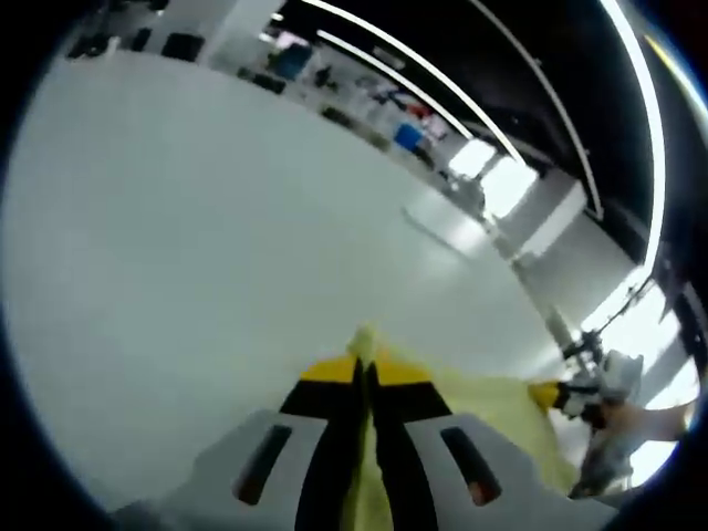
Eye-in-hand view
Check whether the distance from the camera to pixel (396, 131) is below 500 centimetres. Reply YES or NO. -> YES.
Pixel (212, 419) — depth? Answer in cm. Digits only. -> 7.4
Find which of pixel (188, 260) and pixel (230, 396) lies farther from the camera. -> pixel (188, 260)
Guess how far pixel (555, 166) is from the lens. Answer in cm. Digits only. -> 330.5
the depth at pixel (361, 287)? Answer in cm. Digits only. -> 21.7
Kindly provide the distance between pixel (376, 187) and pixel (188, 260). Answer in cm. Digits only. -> 40.9
